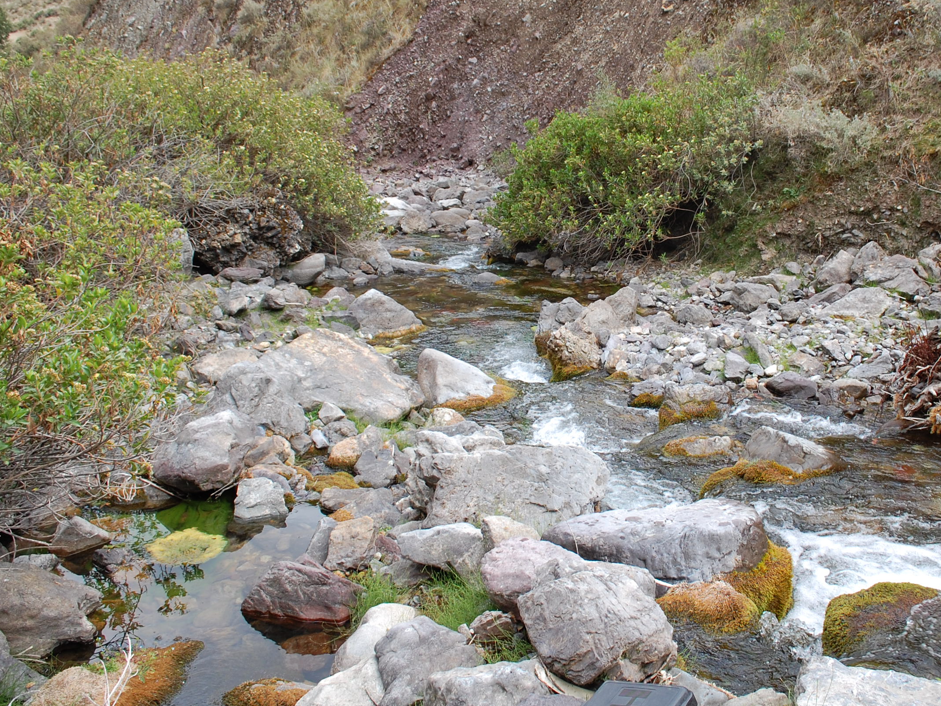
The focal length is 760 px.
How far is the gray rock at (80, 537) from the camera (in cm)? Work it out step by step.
Edges: (52, 537), (112, 537)
Actual span ≈ 34.5 cm
Span in the image = 112 - 52 = 60 px
Distance = focal length * actual span / span in the image = 760 * 34.5 / 60 = 437.0 cm
